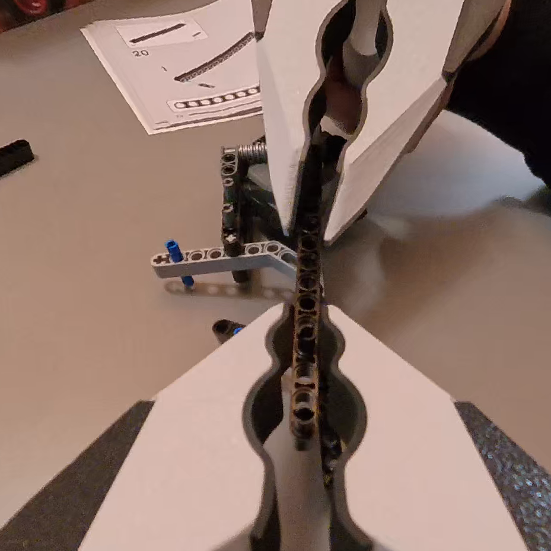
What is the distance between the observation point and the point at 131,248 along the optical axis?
234mm

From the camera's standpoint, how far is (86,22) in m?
0.376

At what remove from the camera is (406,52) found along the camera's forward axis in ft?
0.558

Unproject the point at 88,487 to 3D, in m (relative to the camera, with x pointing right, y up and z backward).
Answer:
(-0.030, -0.035, -0.075)

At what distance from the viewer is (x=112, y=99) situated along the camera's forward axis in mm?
316

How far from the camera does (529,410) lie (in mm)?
190

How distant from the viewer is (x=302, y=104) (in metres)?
0.167

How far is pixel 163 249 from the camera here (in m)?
0.236

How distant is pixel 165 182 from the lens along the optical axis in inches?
10.60

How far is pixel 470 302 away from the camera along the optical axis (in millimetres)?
230

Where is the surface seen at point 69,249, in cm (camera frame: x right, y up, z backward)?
(-9.2, 0.8, -23.0)
